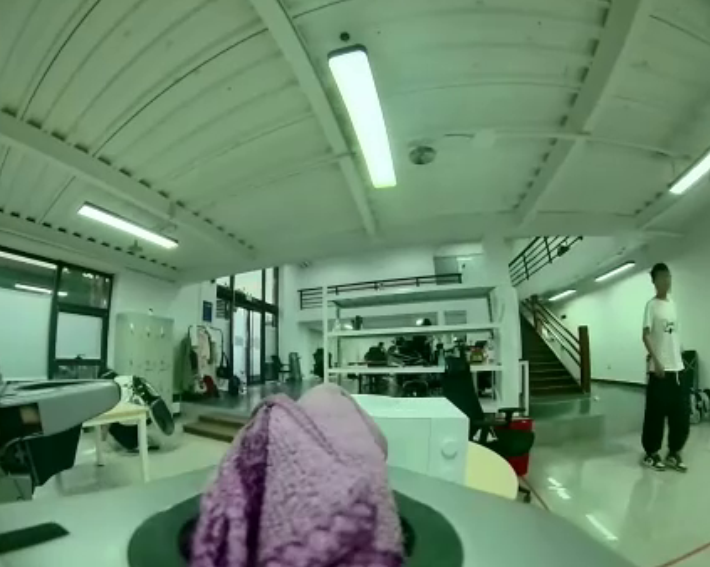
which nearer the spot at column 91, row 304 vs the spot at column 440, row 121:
spot at column 440, row 121
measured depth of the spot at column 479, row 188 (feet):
9.1
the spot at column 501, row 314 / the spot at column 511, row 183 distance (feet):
4.6
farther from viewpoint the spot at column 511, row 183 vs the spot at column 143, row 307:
spot at column 143, row 307
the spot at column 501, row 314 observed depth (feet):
8.8
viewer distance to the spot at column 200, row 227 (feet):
9.0
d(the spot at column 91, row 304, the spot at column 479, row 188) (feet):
18.2
